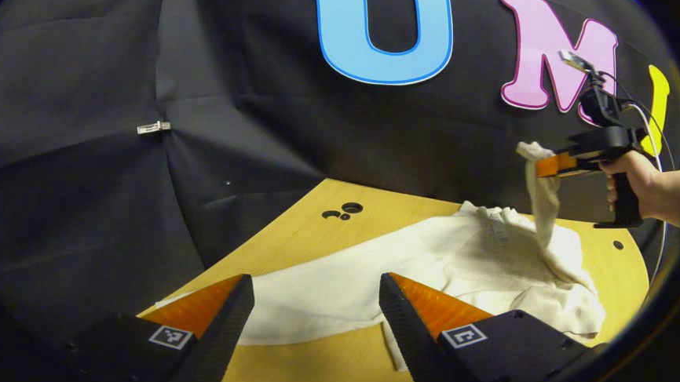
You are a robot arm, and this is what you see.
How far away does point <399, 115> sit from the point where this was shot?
53.6 cm
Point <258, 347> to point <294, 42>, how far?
69.0 cm
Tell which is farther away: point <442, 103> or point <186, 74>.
point <186, 74>
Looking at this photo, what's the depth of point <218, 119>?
64.5 cm
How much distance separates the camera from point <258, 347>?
26.5 cm
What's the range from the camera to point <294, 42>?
49.9 cm
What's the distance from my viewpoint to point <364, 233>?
54.9 cm
